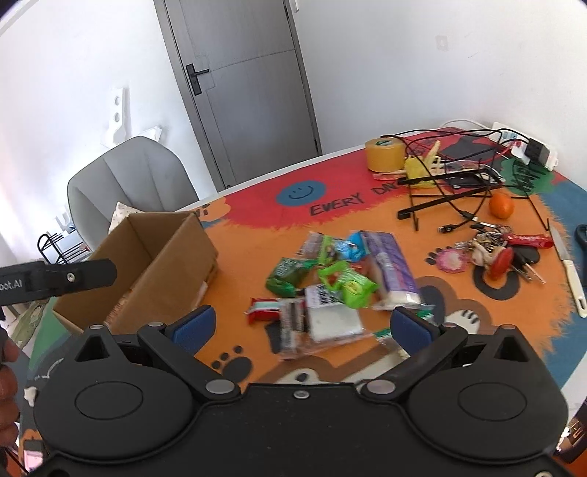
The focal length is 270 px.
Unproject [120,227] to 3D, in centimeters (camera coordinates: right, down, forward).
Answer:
(-28.6, -2.2, 36.6)

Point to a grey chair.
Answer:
(124,183)

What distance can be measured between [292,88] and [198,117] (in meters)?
0.702

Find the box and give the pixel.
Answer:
(146, 264)

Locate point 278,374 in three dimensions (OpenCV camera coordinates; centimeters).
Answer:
(-2.3, 13.2, 25.0)

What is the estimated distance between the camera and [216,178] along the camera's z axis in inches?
77.79

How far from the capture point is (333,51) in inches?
48.27

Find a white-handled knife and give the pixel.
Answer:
(571, 272)

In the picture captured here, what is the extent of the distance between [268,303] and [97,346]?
237mm

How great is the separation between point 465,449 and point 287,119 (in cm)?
210.1

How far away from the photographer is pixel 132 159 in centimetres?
85.3

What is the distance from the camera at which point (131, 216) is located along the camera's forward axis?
37.5 cm

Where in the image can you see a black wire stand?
(440, 198)

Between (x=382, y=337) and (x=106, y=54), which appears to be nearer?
(x=382, y=337)

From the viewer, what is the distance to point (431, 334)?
90 millimetres

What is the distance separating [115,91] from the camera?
52.36 inches

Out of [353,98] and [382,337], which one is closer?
[382,337]

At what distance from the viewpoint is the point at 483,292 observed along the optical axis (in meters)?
0.263

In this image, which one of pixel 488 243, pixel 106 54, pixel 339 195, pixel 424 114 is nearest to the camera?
pixel 488 243

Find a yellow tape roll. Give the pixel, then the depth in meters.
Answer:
(383,154), 0.489 meters

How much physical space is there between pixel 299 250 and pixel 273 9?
192.9 centimetres

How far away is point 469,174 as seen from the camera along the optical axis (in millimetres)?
433
